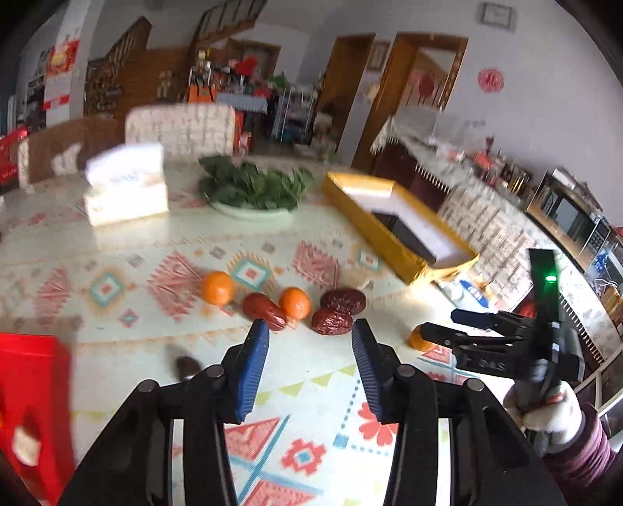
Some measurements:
The point at column 381, row 335 has a depth from the camera of 26.2 cm.
The camera depth at the dark small fruit at column 187, row 365 is 15.9 cm.
Between the point at column 356, row 424 and the point at column 211, row 106, the one more in the foreground is the point at column 356, row 424.
The point at column 366, row 99 sits 236.1 cm from the camera.
The image puts the point at column 500, row 170 at a depth of 115.0 cm.
